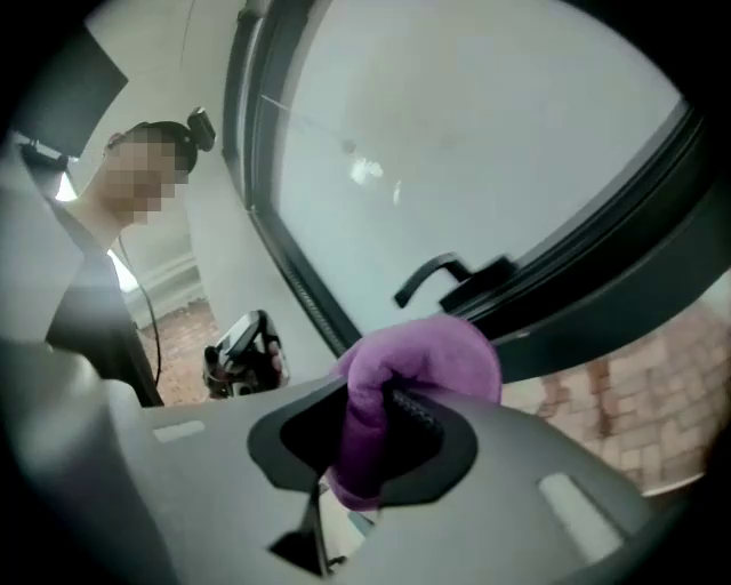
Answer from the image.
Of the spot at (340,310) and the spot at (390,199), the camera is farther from the spot at (340,310).
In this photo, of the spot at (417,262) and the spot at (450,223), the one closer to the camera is the spot at (450,223).
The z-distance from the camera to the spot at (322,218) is 47.0 cm.
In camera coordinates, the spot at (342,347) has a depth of 51.8 cm.
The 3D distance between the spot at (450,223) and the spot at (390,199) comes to 12.3 cm.
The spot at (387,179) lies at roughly 28.7 cm from the camera.
